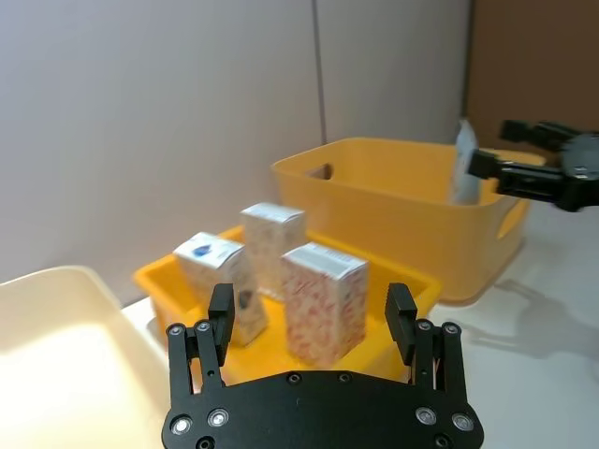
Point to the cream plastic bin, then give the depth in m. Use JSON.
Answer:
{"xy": [57, 373], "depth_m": 0.342}

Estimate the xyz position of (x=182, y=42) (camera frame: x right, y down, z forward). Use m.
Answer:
(-0.129, -0.203, 0.403)

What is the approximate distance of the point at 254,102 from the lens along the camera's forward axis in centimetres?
48.6

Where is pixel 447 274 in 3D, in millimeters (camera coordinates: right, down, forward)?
(152, 49, 375)

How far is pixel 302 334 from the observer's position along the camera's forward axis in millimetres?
314

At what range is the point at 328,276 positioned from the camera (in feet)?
0.89

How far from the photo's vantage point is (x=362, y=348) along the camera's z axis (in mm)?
243

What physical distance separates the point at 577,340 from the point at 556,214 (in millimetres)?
304

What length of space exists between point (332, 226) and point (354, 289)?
0.632 feet

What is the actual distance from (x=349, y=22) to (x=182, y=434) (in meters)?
0.60

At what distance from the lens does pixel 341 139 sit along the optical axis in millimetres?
611

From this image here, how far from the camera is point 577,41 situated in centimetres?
65.7

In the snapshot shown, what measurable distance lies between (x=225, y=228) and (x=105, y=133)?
0.19m

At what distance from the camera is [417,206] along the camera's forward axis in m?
0.36

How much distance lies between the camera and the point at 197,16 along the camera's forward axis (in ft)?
1.34

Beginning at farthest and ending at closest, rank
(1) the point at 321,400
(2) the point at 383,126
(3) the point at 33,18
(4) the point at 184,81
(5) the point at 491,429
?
(2) the point at 383,126
(4) the point at 184,81
(3) the point at 33,18
(5) the point at 491,429
(1) the point at 321,400

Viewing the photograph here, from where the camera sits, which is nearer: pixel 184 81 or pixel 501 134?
pixel 501 134

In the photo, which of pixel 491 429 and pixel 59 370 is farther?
pixel 59 370
